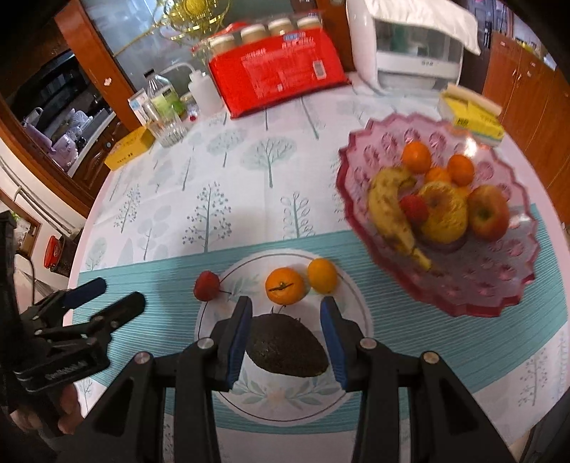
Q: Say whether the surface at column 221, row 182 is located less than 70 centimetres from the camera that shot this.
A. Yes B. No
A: A
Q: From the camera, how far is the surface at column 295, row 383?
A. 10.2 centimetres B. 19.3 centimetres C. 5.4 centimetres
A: B
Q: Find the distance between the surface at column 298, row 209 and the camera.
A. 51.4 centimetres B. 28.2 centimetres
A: B
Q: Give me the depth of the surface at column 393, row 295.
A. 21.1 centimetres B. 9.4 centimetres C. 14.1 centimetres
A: A
